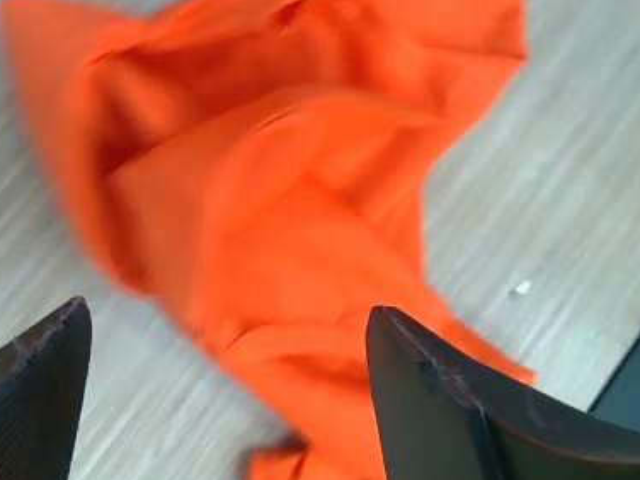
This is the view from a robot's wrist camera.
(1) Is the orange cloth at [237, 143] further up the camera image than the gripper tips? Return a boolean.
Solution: True
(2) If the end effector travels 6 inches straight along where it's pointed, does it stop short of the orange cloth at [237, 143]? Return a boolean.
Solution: False
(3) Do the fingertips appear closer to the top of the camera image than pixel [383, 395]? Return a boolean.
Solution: True
